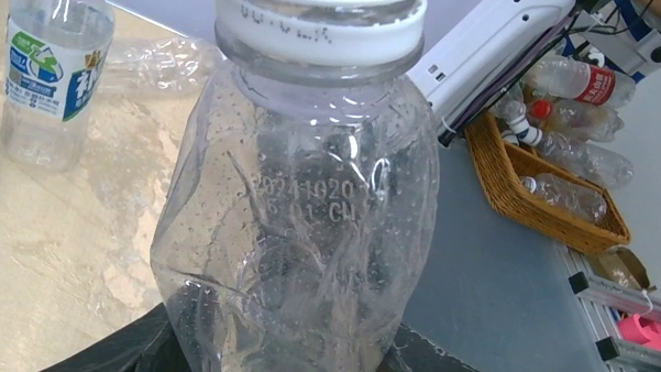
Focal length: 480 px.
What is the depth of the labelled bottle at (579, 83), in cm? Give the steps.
Physical size: about 6.3 cm
Edge pixels: (576, 99), (584, 63)
Size in the image = sqrt((584 - 576)^2 + (99 - 63)^2) = 37 px
Distance = focal length * physical size / size in the image = 480 * 6.3 / 37 = 81.7 cm
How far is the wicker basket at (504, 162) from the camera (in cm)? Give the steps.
Physical size: about 30.4 cm
Edge pixels: (469, 148), (618, 244)
Size in the image = sqrt((618 - 469)^2 + (244 - 148)^2) = 177 px
Distance = focal length * physical size / size in the image = 480 * 30.4 / 177 = 82.4 cm
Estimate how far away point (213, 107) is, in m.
0.08
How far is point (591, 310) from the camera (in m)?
0.75
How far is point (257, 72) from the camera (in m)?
0.08
